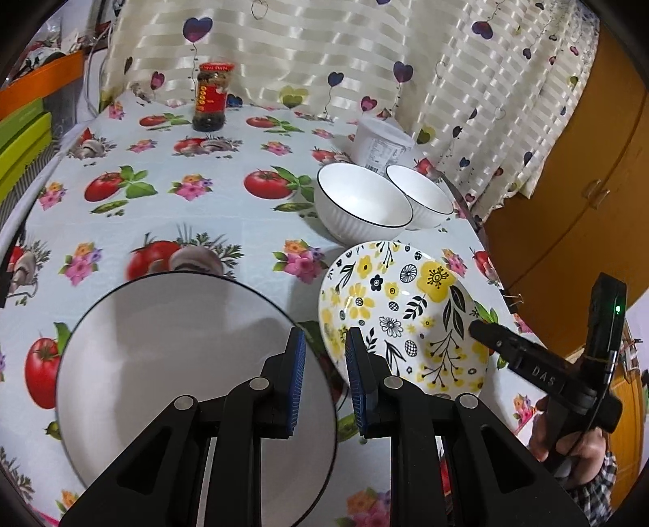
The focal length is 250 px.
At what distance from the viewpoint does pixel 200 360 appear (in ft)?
0.50

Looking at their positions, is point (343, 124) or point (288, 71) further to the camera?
point (343, 124)

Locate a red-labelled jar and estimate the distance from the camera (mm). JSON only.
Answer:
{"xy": [211, 97], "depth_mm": 326}

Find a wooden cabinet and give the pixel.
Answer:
(568, 183)

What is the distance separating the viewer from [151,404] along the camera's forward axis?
126 mm

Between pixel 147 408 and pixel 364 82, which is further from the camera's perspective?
pixel 364 82

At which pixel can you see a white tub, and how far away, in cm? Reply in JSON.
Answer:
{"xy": [381, 146], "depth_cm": 39.1}

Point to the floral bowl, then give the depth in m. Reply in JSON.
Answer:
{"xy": [405, 316], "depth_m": 0.247}

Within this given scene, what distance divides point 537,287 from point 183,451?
1.15 m

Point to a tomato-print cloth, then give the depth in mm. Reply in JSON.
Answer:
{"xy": [182, 227], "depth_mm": 236}

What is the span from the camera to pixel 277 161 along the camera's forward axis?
0.37m

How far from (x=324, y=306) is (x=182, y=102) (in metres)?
0.61

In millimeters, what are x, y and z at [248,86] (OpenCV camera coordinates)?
(-177, -441, 451)

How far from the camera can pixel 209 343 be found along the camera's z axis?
0.15 metres

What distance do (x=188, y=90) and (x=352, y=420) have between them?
69.0 centimetres

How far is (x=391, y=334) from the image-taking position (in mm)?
227

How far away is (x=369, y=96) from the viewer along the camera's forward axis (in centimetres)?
54.6

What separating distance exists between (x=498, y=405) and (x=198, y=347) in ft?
1.07

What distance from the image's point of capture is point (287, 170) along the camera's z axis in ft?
1.18

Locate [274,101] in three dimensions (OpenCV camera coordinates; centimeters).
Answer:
(-12.1, -42.7, 51.2)

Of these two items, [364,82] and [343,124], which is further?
[343,124]

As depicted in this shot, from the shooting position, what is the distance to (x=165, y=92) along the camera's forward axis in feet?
1.26
